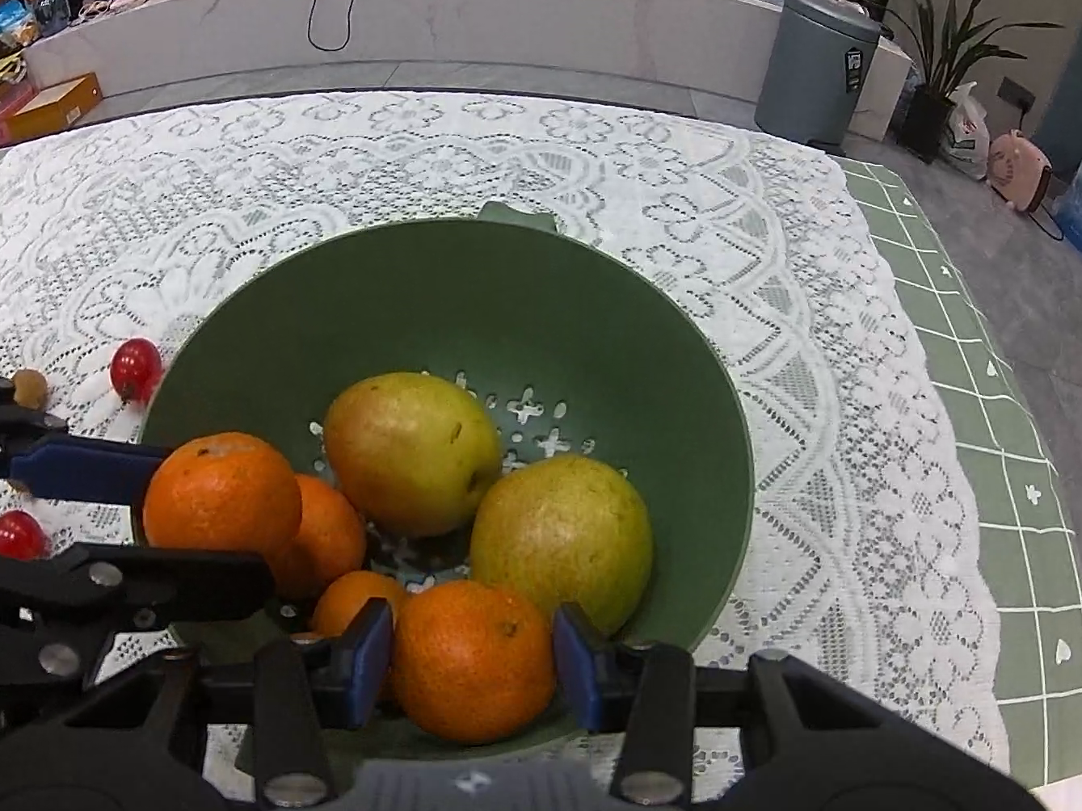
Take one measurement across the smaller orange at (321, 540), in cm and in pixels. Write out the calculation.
Physical size ≈ 4.0 cm
Endpoints: (302, 599), (338, 492)
Apparent size = √((338 − 302)² + (599 − 492)²) = 113 px
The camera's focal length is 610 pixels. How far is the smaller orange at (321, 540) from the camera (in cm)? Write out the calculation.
Distance = focal length × physical size / apparent size = 610 × 4.0 / 113 = 21.6 cm
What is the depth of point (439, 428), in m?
0.208
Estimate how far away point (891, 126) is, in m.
1.284
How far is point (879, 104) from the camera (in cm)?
118.6
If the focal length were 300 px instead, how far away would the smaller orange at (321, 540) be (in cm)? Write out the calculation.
Distance = focal length × physical size / apparent size = 300 × 4.0 / 113 = 10.6 cm
